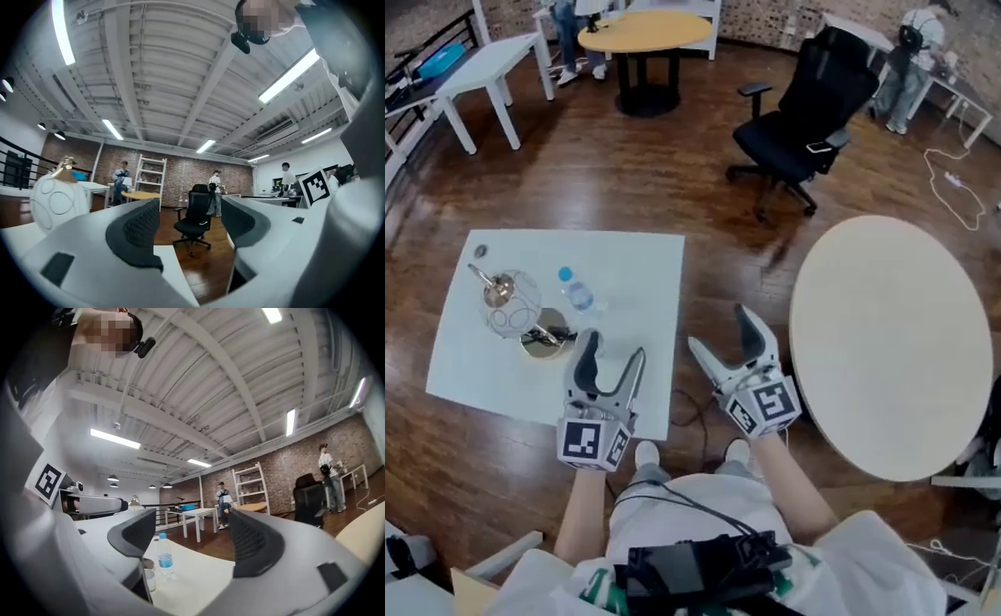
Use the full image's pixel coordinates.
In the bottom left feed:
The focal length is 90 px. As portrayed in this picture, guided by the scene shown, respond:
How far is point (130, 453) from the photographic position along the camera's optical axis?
2801 mm

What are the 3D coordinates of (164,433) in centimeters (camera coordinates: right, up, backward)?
(-88.3, 91.5, -262.2)

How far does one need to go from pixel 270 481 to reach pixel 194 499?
397.5 centimetres

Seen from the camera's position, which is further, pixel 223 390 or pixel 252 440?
pixel 252 440

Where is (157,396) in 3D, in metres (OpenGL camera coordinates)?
(-0.731, 1.374, -1.513)

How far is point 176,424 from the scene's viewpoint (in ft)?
6.58

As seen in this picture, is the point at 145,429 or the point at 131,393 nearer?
the point at 131,393

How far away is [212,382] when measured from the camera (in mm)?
1357

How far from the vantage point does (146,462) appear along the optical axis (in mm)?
3604

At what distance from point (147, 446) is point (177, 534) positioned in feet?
10.55

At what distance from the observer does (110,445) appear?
92.45 inches

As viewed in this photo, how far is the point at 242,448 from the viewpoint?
12.502ft

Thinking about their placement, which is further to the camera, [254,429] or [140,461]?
[140,461]

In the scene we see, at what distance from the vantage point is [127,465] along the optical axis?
161.63 inches

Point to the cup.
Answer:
(149, 579)

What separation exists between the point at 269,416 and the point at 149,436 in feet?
12.35

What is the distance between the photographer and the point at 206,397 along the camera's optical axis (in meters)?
1.67

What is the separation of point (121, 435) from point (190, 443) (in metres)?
2.30
